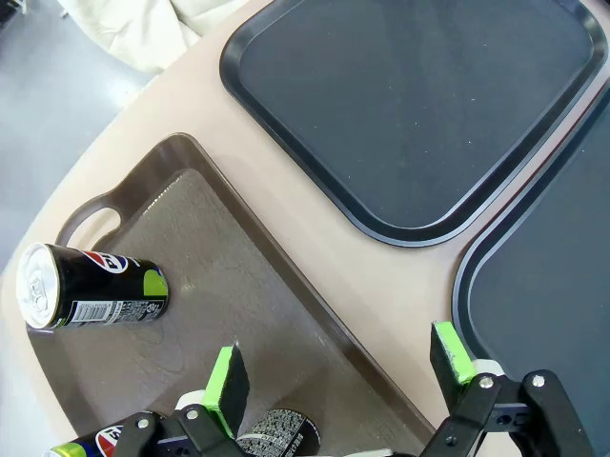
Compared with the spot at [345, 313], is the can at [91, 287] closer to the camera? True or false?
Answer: True.
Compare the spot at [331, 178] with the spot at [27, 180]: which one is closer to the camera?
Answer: The spot at [331, 178].
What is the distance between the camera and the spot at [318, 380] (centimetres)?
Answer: ~23 centimeters.
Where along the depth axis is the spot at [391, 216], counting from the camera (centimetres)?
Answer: ~24 centimeters.
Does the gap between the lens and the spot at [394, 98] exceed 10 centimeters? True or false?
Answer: True.
